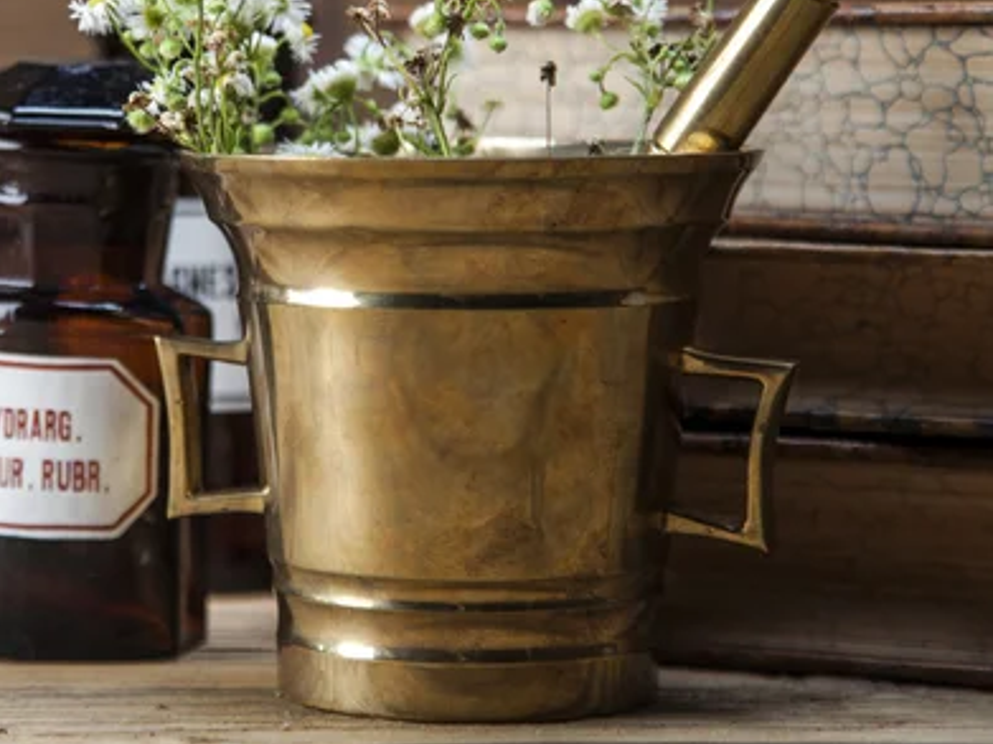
In this image, the depth of the bouquet of flowers is roughly 31.2 inches.
The z-distance from the camera to the spot at [834, 255] is 30.8 inches.
From the viewpoint of this photo, the spot at [417, 115] is 30.4 inches away.
